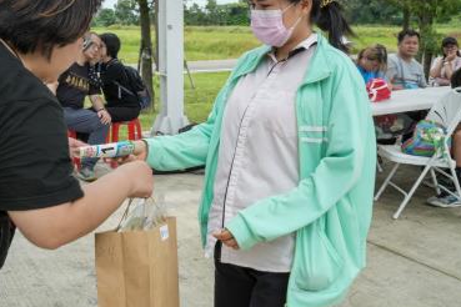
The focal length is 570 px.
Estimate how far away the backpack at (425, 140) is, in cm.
452.7
